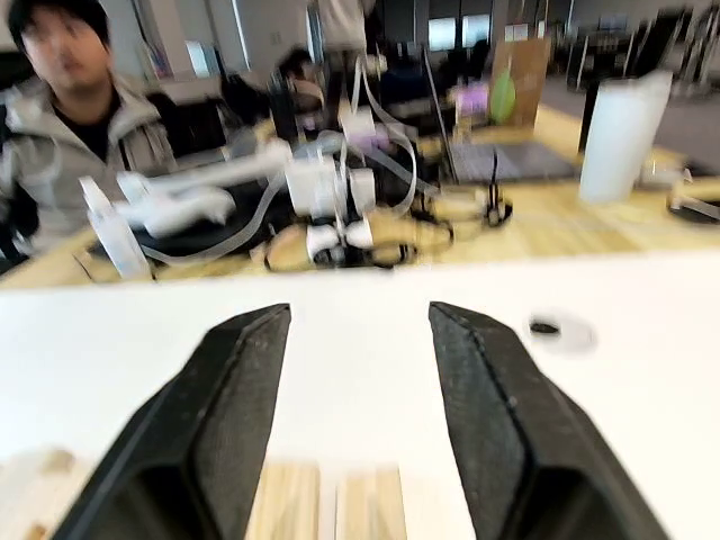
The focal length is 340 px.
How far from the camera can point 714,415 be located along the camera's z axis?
0.765 ft

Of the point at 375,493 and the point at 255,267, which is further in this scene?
the point at 255,267

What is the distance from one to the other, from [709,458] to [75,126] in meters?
1.189

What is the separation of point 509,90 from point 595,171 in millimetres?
603

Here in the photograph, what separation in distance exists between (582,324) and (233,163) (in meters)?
0.537

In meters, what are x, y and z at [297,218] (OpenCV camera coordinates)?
(-0.103, -0.119, 0.566)

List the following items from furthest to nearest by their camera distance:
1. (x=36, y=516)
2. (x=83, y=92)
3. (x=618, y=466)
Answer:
1. (x=83, y=92)
2. (x=36, y=516)
3. (x=618, y=466)

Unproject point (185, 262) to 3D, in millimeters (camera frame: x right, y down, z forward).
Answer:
(-251, -40, 492)

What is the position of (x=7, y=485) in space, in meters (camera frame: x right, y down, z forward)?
(-0.227, 0.126, 0.213)

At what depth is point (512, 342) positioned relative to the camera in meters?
0.069

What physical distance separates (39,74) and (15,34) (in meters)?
0.084

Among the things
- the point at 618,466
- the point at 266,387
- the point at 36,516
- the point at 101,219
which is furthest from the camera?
the point at 101,219

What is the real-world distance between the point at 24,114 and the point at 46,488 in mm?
929

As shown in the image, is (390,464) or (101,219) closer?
(390,464)

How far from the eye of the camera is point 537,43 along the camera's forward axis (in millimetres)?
899

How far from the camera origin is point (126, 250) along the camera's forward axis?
1.503 feet

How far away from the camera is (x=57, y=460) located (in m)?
0.226

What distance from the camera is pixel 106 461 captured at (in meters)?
0.053

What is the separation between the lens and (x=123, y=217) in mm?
453

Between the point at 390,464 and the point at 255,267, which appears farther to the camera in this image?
the point at 255,267

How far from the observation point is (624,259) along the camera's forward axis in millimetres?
389

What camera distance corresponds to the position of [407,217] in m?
0.542

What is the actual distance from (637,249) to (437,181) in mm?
340
